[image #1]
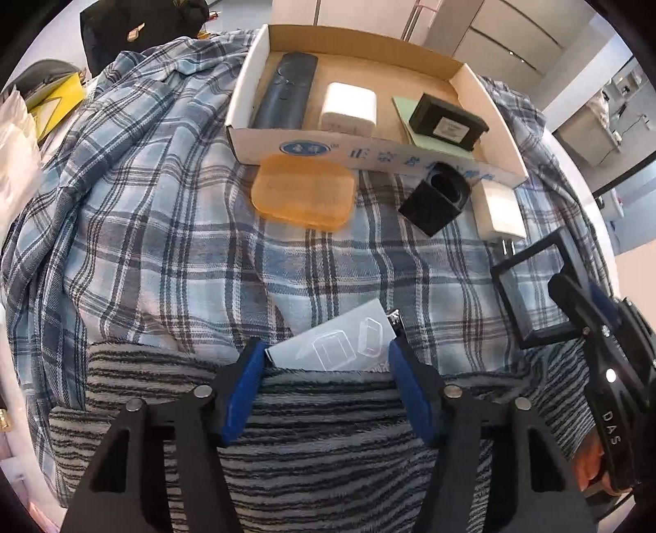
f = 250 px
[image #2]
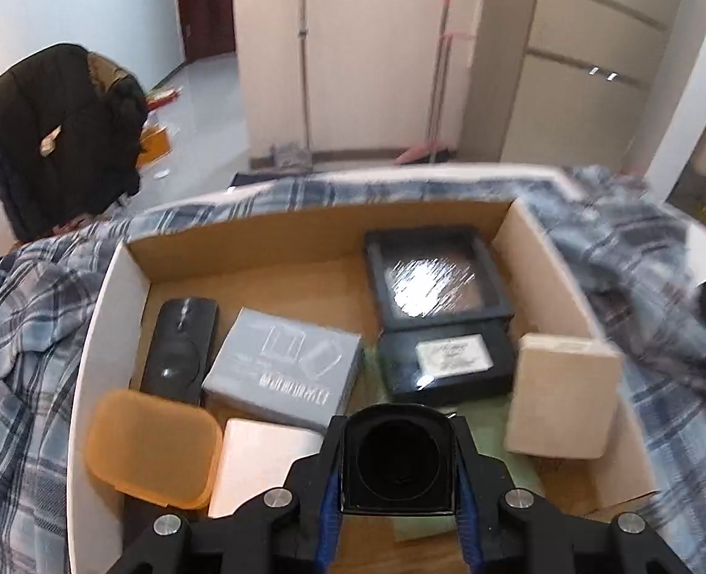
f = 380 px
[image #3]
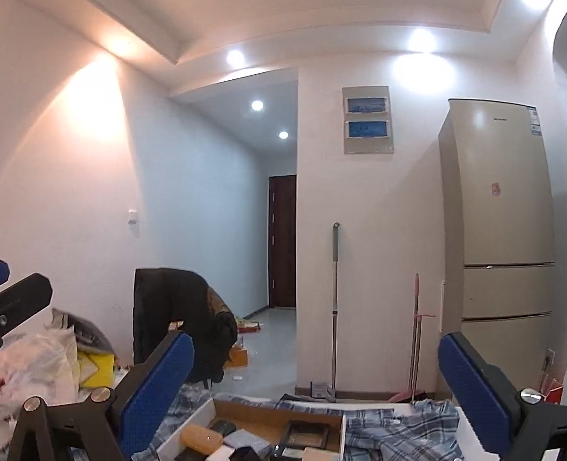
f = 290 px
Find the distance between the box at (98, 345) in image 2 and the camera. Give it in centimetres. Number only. 15.5
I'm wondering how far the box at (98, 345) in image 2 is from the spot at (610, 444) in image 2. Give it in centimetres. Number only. 24.9
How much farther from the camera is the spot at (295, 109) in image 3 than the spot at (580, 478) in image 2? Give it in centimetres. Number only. 274.8
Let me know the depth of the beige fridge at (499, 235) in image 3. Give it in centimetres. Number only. 106.0
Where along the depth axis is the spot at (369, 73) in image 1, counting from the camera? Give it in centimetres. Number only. 20.4
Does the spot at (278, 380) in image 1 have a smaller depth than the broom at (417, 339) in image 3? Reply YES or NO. YES
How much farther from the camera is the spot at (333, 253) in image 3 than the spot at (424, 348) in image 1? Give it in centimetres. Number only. 164.1
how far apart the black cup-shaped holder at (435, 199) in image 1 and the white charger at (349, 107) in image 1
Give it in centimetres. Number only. 9.2
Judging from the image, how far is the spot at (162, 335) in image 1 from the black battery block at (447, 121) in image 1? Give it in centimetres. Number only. 25.9
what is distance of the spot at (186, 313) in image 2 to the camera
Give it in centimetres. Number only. 19.1
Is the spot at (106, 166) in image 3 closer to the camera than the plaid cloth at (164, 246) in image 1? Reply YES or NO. NO
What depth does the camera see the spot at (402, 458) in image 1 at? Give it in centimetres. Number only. 9.5
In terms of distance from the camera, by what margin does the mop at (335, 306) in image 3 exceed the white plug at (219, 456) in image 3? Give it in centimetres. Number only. 144.9
